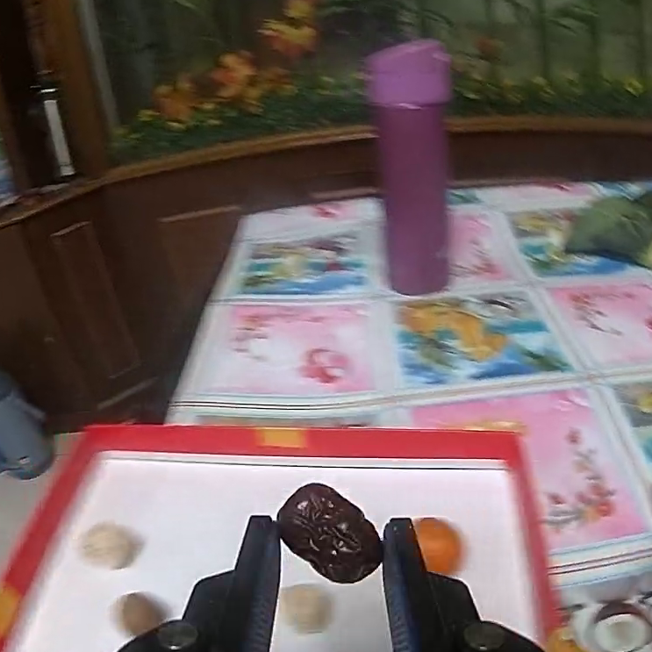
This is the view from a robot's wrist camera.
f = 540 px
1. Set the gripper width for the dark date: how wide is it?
1.7 centimetres.
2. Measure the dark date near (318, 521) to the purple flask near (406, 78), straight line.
36.8 centimetres.
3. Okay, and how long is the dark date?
2.5 centimetres.
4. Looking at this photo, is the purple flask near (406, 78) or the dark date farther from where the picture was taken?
The purple flask.
